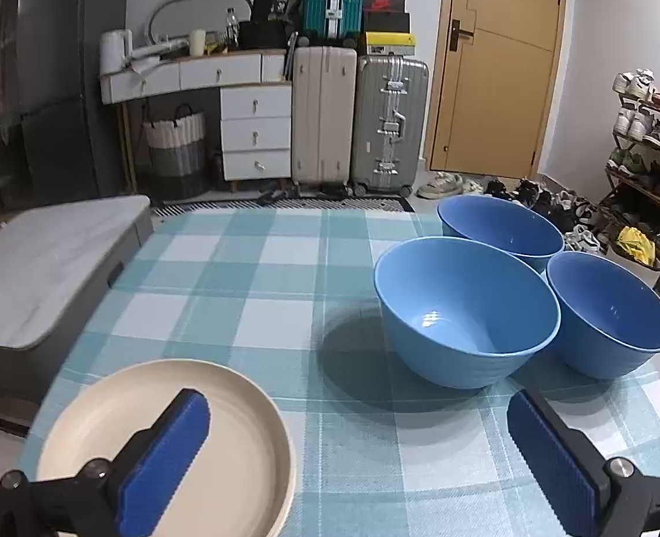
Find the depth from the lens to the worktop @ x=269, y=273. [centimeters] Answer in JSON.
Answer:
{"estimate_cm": 44.8}
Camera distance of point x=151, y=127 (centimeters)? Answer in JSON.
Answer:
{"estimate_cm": 155.3}
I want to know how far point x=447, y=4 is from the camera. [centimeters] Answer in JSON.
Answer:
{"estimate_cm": 169.9}
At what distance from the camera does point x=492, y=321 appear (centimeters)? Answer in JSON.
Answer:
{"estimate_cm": 34.3}
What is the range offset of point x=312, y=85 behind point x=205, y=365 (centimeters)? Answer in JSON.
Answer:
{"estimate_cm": 125.9}
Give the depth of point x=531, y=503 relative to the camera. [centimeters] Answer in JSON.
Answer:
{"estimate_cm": 19.7}
